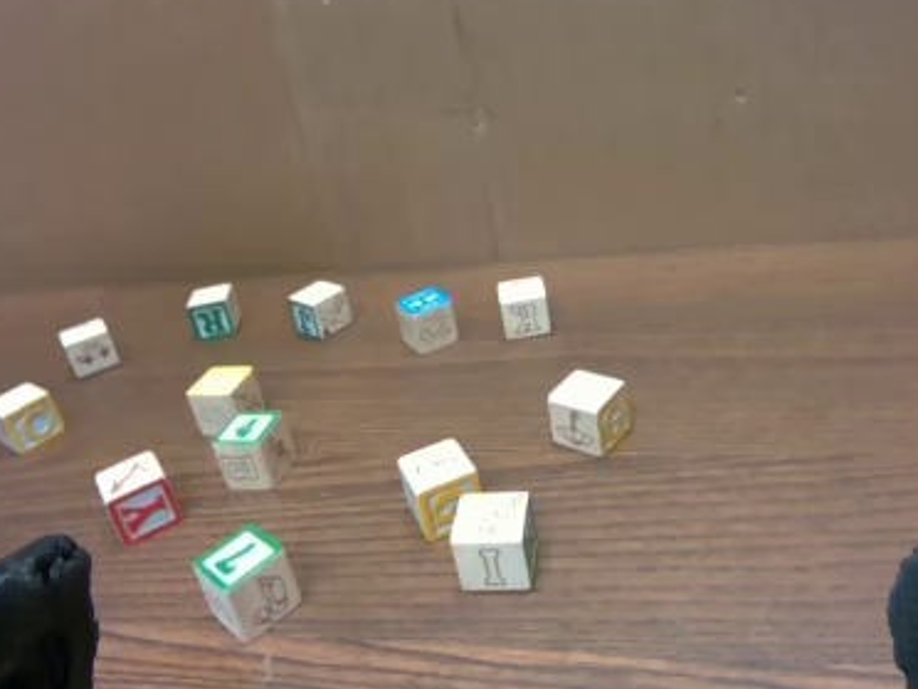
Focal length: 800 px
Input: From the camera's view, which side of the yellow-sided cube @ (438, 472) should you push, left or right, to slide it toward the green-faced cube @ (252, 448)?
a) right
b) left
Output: a
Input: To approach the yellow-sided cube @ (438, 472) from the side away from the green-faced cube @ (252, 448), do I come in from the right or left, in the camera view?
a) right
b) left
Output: a
